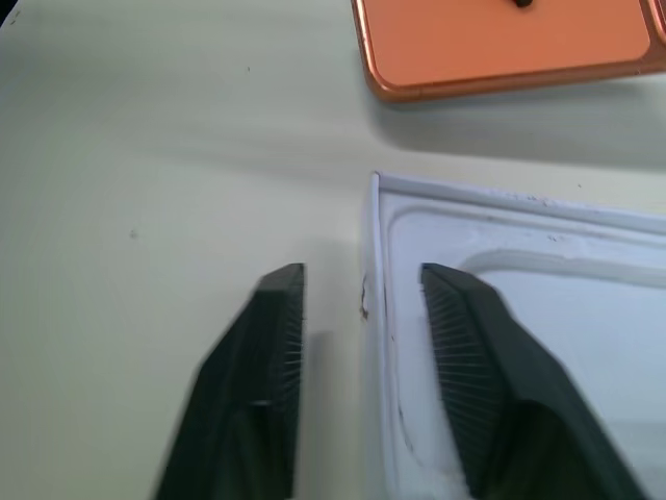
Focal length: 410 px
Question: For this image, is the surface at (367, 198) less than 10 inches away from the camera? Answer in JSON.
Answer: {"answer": true}

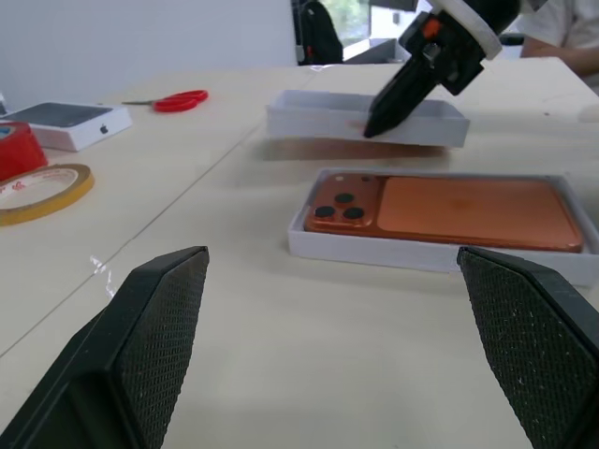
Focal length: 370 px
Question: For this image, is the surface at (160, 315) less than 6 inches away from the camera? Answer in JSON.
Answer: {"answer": true}

